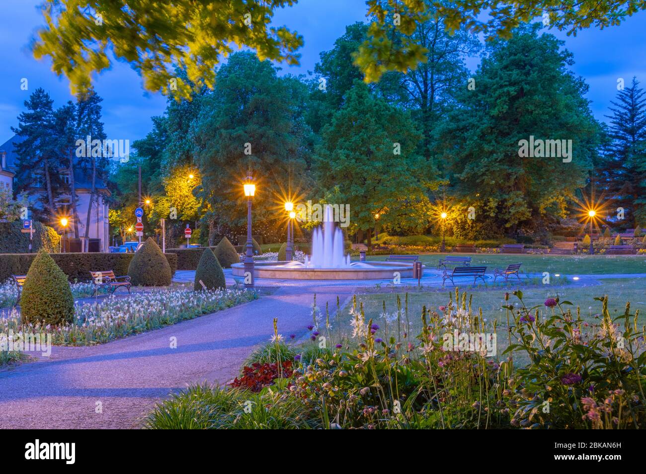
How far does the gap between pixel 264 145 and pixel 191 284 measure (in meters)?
25.8

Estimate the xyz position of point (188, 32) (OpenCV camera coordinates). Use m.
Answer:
(-1.08, -1.64, 3.94)

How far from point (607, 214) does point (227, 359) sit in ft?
191

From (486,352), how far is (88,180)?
204ft

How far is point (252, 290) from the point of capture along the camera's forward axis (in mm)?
16594

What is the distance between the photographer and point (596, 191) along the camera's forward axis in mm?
56625

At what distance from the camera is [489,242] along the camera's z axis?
44344mm

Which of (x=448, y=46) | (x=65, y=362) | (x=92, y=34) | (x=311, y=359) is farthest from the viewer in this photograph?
(x=448, y=46)

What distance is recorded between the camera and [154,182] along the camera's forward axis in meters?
58.9

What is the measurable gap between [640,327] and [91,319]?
10.8 m

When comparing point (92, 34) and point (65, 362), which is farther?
point (65, 362)

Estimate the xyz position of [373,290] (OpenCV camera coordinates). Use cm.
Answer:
(173, 184, 1677)

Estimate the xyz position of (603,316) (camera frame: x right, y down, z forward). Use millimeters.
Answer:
(1856, 525, 3244)

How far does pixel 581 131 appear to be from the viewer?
43.0 m

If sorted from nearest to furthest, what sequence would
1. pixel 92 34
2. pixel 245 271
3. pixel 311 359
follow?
pixel 92 34 → pixel 311 359 → pixel 245 271

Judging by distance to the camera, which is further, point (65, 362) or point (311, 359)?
point (65, 362)

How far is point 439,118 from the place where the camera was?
52375mm

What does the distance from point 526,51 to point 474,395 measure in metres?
47.2

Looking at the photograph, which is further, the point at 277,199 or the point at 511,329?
the point at 277,199

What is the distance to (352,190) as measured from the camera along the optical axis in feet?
134

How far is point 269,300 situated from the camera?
49.4 ft

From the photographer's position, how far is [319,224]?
136 ft

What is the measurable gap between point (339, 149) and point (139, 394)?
126 ft
